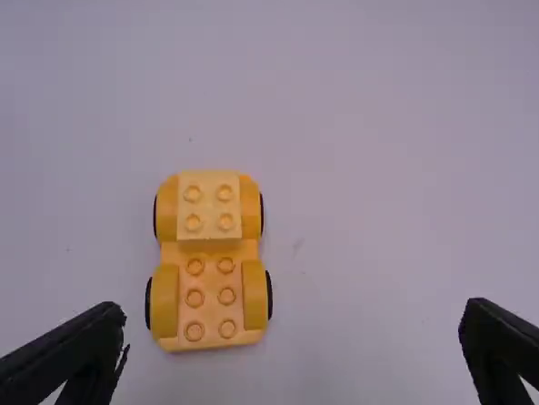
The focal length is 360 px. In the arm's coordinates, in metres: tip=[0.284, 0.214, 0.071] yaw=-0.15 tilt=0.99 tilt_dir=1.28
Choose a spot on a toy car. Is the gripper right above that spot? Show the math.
Toy car: at (219, 250)
Where the gripper would land: (255, 357)
Gap right in the picture: about -0.023 m
Gap up in the picture: about 0.050 m
Picture right, in the arm's axes = (cos(yaw), sin(yaw)) = (cos(-0.15), sin(-0.15)) = (0.989, -0.149)
Picture up, in the arm's axes = (-sin(yaw), cos(yaw)) = (0.149, 0.989)
Move = gap right * picture right + gap up * picture up = -0.023 * (0.989, -0.149) + 0.050 * (0.149, 0.989) = (-0.015, 0.053) m
Target = tip + move = (0.284, 0.214) + (-0.015, 0.053) = (0.269, 0.267) m
Distance to move = sqrt((-0.015)^2 + 0.053^2) = 0.055 m
Lined up (within 0.02 m)? 0.055 >= 0.02, so no
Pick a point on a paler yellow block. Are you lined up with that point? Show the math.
Paler yellow block: at (209, 206)
Where the gripper would land: (255, 357)
Gap right in the picture: about -0.029 m
Gap up in the picture: about 0.067 m
Picture right, in the arm's axes = (cos(yaw), sin(yaw)) = (cos(-0.15), sin(-0.15)) = (0.989, -0.149)
Picture up, in the arm's axes = (-sin(yaw), cos(yaw)) = (0.149, 0.989)
Move = gap right * picture right + gap up * picture up = -0.029 * (0.989, -0.149) + 0.067 * (0.149, 0.989) = (-0.019, 0.071) m
Target = tip + move = (0.284, 0.214) + (-0.019, 0.071) = (0.265, 0.285) m
Distance to move = sqrt((-0.019)^2 + 0.071^2) = 0.073 m
Lined up (within 0.02 m)? 0.073 >= 0.02, so no
